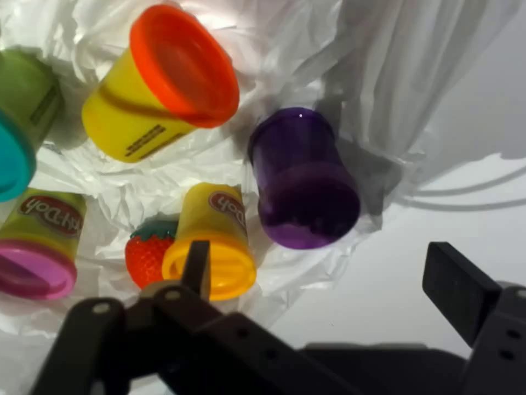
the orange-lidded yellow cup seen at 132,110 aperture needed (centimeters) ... 5
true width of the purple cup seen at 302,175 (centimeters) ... 4
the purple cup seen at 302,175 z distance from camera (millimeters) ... 163
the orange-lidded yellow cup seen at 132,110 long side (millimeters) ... 64
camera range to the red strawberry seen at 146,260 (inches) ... 9
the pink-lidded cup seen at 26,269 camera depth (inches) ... 8
